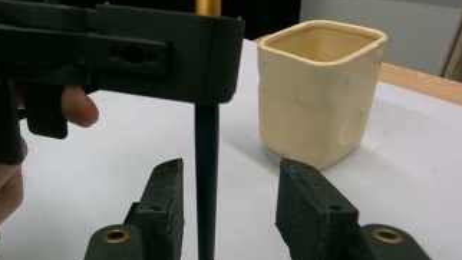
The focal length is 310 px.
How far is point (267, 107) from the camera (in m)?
0.29
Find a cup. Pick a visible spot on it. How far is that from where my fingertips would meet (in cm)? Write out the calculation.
Where the fingertips would meet: pixel (229, 183), depth ~ 11.2 cm
Cup: pixel (304, 122), depth ~ 25.7 cm
Forward = object depth - fingertip depth = 25.7 - 11.2 = 14.5 cm
Right of the fingertips ~ 7.4 cm
Down from the fingertips ~ -4.1 cm
Straight-line distance = sqrt(forward**2 + right**2 + down**2) = sqrt(14.5**2 + 7.4**2 + (-4.1)**2) = 16.8 cm
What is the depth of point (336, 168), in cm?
29.4
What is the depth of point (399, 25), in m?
1.25
